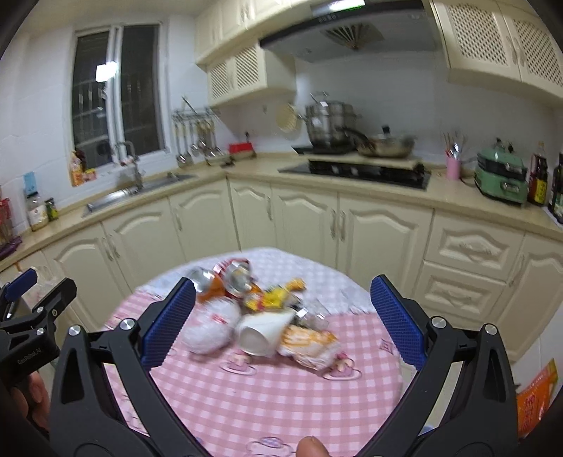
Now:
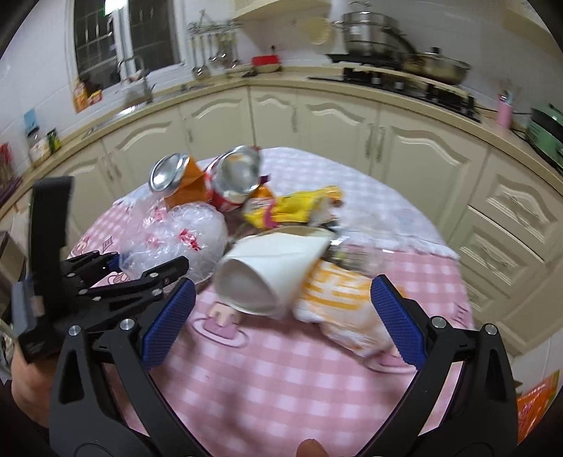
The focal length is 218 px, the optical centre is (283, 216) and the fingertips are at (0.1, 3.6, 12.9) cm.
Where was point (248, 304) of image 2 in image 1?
[254, 350]
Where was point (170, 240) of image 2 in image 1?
[206, 321]
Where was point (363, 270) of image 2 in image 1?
[314, 328]
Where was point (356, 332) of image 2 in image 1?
[311, 357]
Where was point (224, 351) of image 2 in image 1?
[243, 378]
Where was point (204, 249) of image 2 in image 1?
[229, 323]
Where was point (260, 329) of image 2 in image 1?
[262, 364]
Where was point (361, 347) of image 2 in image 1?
[316, 365]
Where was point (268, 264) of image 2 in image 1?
[263, 328]
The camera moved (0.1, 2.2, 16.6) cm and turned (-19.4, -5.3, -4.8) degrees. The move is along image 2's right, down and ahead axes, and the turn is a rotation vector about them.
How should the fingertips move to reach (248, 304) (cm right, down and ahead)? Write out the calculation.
In image 1: (254, 350)
Lens distortion: too large to triangulate
Depth ≈ 15.2 cm
Right of the camera ≈ -2.6 cm
Down from the camera ≈ 6.6 cm
From the fingertips = (right, down, depth) - fingertips = (-2.6, 6.6, 15.2) - (0.1, 3.6, 12.9) = (-2.7, 3.0, 2.3) cm
Between the fingers? no
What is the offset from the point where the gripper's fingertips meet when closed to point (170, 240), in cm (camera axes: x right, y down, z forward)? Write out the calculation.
In image 1: (206, 321)
Lens distortion: too large to triangulate
Depth ≈ 18.4 cm
Right of the camera ≈ -10.6 cm
Down from the camera ≈ 2.3 cm
From the fingertips = (right, down, depth) - fingertips = (-10.6, 2.3, 18.4) - (0.1, 3.6, 12.9) = (-10.7, -1.3, 5.5) cm
Between the fingers? no
